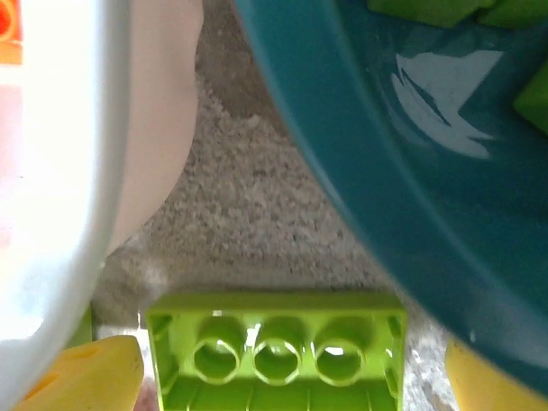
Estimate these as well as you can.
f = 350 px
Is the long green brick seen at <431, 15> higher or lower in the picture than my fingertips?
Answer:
Higher.
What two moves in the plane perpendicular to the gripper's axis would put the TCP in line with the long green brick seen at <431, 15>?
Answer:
28 millimeters right; 79 millimeters up.
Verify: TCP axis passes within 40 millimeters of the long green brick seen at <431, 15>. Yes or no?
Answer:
No
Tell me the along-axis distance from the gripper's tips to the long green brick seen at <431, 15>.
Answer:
About 11 millimeters.
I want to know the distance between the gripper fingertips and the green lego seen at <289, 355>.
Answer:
roughly 2 millimeters
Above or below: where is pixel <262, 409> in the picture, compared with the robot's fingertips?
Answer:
Below.
